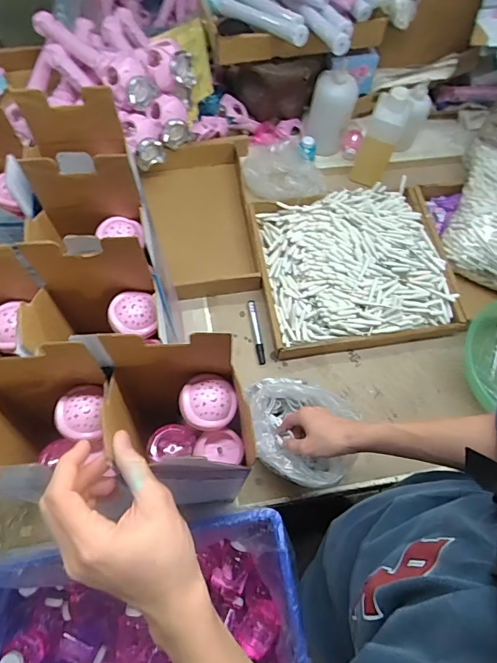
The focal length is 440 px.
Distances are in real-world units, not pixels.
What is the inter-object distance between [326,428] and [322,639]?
245 mm

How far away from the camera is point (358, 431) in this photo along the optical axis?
588 millimetres

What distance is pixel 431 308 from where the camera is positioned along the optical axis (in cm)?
85.2

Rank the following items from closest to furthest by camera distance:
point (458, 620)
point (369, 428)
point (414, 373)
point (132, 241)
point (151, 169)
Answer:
point (458, 620) → point (132, 241) → point (369, 428) → point (414, 373) → point (151, 169)

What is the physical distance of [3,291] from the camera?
0.439 m

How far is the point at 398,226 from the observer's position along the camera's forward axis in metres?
0.908

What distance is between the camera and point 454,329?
0.877 metres

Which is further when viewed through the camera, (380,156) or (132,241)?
(380,156)

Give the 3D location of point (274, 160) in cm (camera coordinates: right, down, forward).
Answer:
(5.9, -39.5, 100.5)

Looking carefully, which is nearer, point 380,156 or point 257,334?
point 257,334

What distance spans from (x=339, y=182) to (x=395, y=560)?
2.846 ft

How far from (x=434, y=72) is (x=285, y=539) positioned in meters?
1.019

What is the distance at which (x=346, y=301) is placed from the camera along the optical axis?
842mm

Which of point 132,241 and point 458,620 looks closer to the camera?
point 458,620

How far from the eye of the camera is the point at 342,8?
2.871ft

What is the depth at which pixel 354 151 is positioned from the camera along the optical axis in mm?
1052

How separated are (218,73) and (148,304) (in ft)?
2.983

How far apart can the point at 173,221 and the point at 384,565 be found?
949 mm

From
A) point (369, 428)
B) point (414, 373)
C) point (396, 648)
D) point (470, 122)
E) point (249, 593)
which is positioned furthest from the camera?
point (470, 122)

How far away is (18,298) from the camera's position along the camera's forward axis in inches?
17.82

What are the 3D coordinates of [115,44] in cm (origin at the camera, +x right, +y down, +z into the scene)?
(-32.3, -69.7, 105.8)

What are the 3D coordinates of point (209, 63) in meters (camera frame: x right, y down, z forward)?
(-0.095, -0.654, 1.063)

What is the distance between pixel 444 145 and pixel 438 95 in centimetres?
12.2
